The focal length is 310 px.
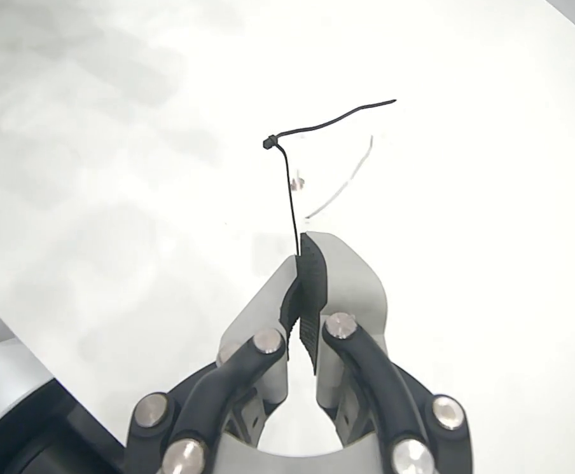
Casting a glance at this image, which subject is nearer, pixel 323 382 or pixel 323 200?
pixel 323 382

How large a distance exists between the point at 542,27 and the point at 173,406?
0.47 metres

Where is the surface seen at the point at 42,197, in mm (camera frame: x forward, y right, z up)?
(265, -201, 32)

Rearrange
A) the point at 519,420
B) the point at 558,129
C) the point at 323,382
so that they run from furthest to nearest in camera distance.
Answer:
the point at 558,129 → the point at 519,420 → the point at 323,382

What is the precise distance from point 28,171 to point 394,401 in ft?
1.07

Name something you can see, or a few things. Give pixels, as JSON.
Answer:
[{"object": "black zip tie", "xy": [289, 184]}]

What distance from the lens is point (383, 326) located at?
0.275 feet

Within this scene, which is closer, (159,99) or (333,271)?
(333,271)

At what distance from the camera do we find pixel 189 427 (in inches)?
2.41

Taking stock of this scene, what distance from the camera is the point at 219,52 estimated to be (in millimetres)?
294

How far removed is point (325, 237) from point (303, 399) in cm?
18.2

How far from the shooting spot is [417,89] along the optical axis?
0.29m

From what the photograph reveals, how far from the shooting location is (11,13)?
0.982 feet

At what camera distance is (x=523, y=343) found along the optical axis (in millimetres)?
244

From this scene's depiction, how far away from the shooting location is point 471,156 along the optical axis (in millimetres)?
277

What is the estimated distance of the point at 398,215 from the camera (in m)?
0.27

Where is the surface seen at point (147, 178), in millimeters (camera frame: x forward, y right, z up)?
(269, -118, 48)

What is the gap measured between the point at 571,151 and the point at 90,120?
455 millimetres
